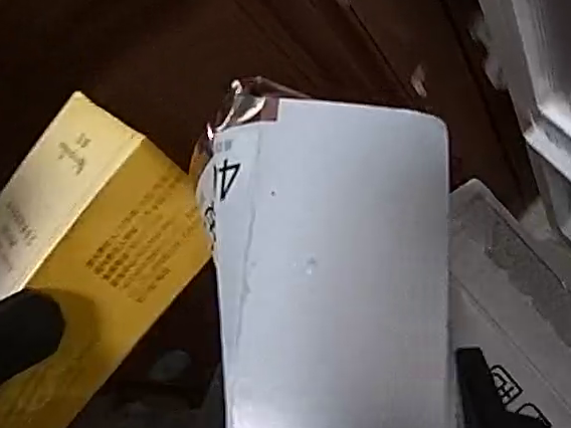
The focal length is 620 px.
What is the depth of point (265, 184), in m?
0.110
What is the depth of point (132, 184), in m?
0.152
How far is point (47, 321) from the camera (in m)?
0.141
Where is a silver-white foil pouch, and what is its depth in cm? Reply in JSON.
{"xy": [340, 337], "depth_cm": 9.7}
